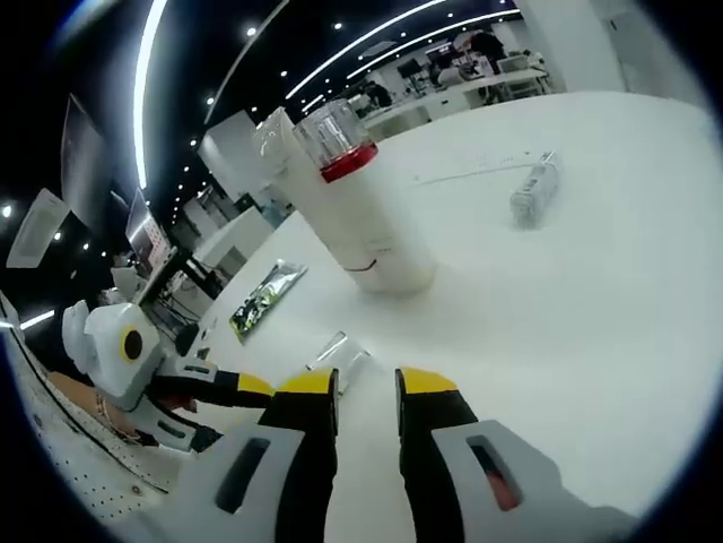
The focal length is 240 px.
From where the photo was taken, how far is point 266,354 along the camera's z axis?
0.871 ft

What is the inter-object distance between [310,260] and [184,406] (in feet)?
0.970

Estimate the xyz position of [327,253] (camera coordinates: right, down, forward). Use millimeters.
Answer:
(-62, -20, 378)

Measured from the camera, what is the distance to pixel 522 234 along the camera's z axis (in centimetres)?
19.2

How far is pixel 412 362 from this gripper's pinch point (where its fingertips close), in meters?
0.048

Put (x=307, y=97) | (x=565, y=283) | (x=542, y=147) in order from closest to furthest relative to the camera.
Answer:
(x=565, y=283) → (x=542, y=147) → (x=307, y=97)

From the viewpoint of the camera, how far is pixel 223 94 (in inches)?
114.08

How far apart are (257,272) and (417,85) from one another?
5.501 metres

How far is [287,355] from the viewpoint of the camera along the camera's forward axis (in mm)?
245

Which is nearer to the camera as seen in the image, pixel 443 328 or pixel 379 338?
pixel 443 328

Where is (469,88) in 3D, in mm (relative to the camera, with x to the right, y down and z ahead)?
(949, -1633, 1597)

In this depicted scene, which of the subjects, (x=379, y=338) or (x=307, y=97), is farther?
(x=307, y=97)

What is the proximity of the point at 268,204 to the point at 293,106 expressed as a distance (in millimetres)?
2719

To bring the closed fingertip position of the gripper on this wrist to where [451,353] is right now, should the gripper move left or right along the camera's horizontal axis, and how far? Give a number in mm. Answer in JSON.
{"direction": "right", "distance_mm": 49}

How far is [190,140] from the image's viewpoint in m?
3.399

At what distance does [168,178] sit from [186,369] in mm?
5975

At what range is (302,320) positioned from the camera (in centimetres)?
28.0

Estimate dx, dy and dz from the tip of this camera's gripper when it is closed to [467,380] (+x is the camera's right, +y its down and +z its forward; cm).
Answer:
(5.4, 1.9, 0.5)

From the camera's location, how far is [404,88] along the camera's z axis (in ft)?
13.762

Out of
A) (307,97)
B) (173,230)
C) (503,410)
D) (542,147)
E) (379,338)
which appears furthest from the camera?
(307,97)

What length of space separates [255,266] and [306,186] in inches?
17.66

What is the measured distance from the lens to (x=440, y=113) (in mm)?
1776

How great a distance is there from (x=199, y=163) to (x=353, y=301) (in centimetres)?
611.8

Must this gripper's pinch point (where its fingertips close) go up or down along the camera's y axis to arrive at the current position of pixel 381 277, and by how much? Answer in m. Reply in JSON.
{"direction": "up", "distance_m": 0.045}

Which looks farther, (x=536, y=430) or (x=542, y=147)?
(x=542, y=147)

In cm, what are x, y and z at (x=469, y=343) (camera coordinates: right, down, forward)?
(7.3, 5.5, 15.3)

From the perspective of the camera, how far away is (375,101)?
14.952 ft
